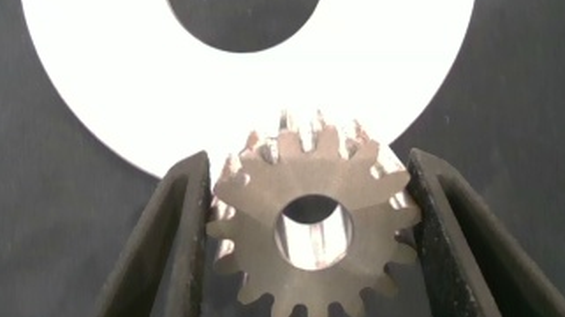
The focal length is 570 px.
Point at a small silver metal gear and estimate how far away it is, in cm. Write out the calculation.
Position in the image: (319, 247)
Endpoints: (303, 305), (327, 122)
Span in the image = √((327 − 303)² + (305 − 122)²) = 185 px
Actual span ≈ 3.7 cm
Depth = focal length × actual span ÷ span in the image = 570 × 3.7 ÷ 185 = 11.4 cm
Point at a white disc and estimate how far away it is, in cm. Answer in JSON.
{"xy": [169, 97], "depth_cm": 18.4}
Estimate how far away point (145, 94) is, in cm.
18.4
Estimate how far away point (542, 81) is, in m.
0.177
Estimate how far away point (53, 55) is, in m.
0.183
